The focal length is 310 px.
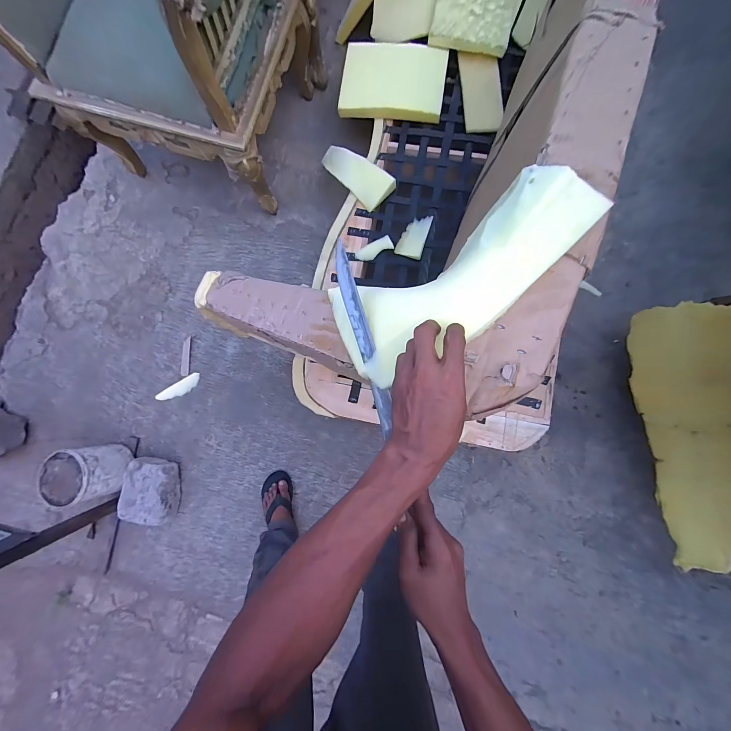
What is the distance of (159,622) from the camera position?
1097mm

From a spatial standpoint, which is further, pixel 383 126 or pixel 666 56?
pixel 666 56

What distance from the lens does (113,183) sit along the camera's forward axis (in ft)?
4.093

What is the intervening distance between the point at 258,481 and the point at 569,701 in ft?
4.098

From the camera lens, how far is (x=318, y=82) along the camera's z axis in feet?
4.139

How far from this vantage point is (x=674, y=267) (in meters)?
1.095

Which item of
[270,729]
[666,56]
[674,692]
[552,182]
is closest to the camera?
[552,182]

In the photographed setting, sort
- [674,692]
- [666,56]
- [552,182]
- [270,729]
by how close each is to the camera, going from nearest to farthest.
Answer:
1. [552,182]
2. [270,729]
3. [674,692]
4. [666,56]

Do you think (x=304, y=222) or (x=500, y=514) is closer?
(x=500, y=514)

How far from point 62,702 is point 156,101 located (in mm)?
2084

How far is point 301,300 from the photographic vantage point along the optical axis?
1.774 feet

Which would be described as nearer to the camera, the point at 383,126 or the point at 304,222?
the point at 383,126

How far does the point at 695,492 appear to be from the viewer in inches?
32.52

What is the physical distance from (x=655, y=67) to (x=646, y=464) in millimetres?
1518

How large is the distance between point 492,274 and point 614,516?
1169 mm

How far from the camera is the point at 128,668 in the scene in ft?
3.451

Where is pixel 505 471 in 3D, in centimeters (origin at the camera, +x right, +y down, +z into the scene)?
(49.3, 37.3, 108.0)

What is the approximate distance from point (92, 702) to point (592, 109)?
2033mm

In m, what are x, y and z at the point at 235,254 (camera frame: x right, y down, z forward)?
(-0.504, -0.431, 1.186)

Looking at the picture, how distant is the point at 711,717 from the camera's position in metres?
0.990

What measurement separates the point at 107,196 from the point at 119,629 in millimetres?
1636

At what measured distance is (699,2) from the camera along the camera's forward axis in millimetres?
1259

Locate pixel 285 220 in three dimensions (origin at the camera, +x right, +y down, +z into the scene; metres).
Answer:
(-0.315, -0.576, 1.215)
